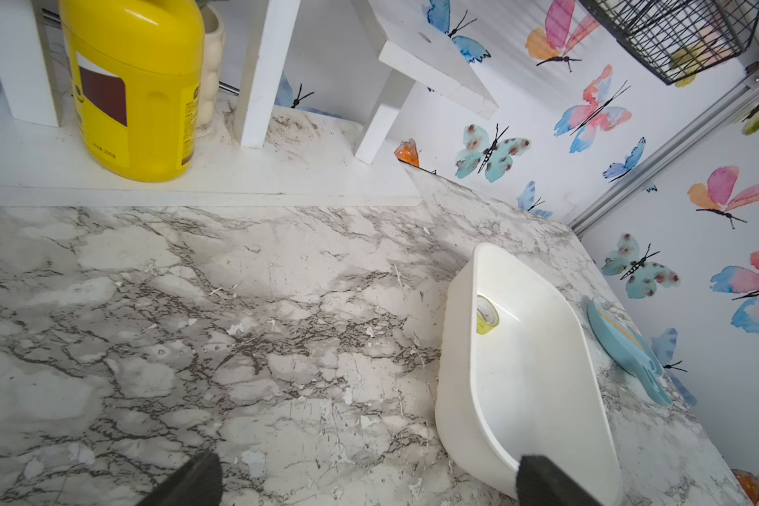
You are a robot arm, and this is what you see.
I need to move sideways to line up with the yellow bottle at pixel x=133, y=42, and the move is 130 millimetres left.
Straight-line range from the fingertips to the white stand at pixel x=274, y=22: 300 millimetres.
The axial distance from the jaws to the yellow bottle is 152 millimetres.
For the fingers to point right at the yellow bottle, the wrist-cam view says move up.
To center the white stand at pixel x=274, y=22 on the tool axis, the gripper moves 74 millimetres left and 150 millimetres up.
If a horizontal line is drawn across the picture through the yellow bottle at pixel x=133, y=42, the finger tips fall below it.
